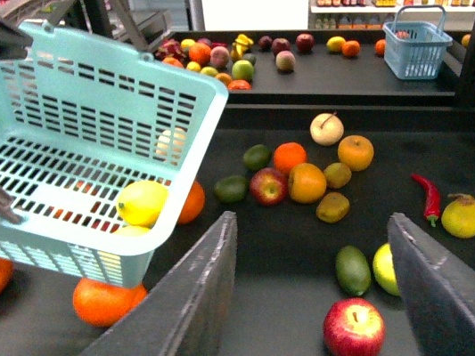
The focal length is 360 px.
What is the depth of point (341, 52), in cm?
187.5
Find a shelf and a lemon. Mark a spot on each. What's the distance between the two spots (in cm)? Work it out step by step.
Shelf: pixel (262, 285), depth ~ 59.2 cm
Lemon: pixel (463, 214), depth ~ 66.0 cm
Difference across the image ~ 38.8 cm
Depth difference = 66.0 - 59.2 = 6.8 cm
Straight-line distance = sqrt(difference across the image**2 + depth difference**2) = sqrt(38.8**2 + 6.8**2) = 39.4 cm
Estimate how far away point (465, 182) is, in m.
0.82
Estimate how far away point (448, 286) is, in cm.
7.0
